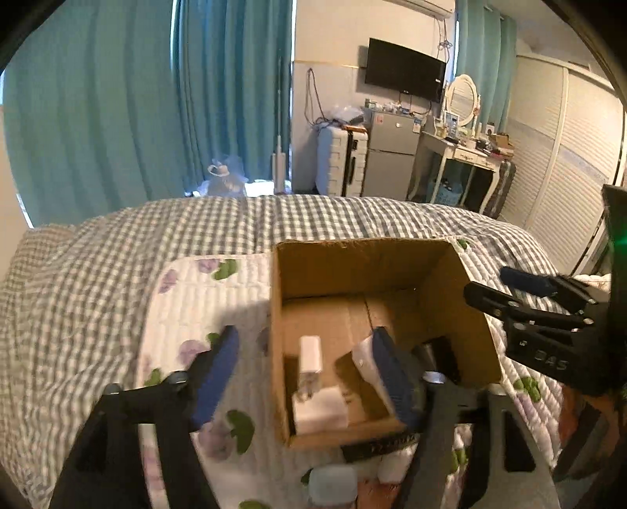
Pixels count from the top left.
Input: The small white rectangular plug adapter at (310,354) further away than the spot at pixel (186,238)? (yes/no)
Output: No
Input: What is the depth value of the flat white block at (319,409)? Round it.
Output: ~21 centimetres
Input: Given the spot at pixel (500,304) and the spot at pixel (383,165), return the one closer to the camera.
Output: The spot at pixel (500,304)
Input: Judging from the image, how far is the flat white block at (319,409) from the small white rectangular plug adapter at (310,354)? Round it.
Output: ~6 centimetres
